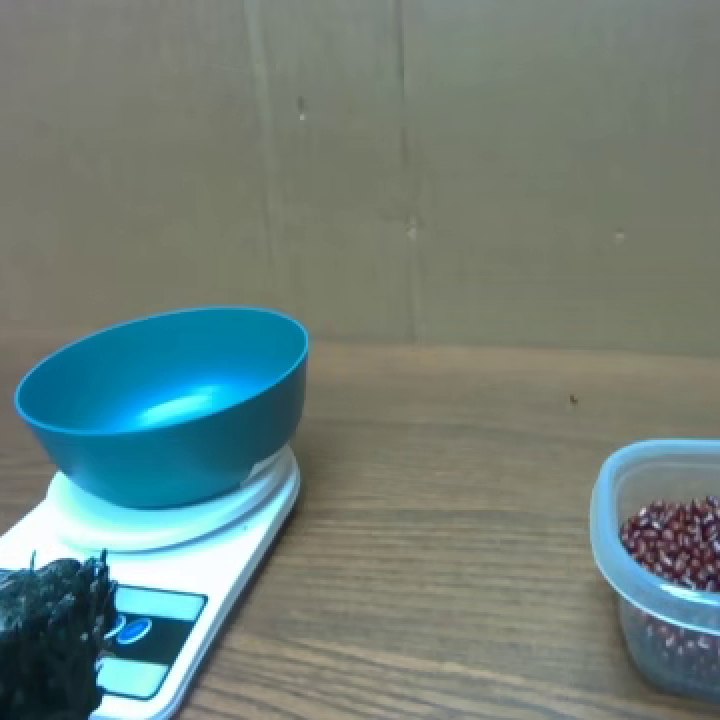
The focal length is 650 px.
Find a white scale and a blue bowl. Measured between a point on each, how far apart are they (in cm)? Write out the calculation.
White scale: at (185, 551), depth: about 35.0 cm
Blue bowl: at (163, 403), depth: about 45.1 cm
Gap across the image: about 9.0 cm
Depth gap = 45.1 - 35.0 = 10.1 cm
Straight-line distance = sqrt(gap across the image^2 + depth gap^2) = sqrt(9.0^2 + 10.1^2) = 13.5 cm
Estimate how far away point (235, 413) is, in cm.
33.4
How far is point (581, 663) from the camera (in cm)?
30.1
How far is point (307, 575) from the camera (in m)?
0.36
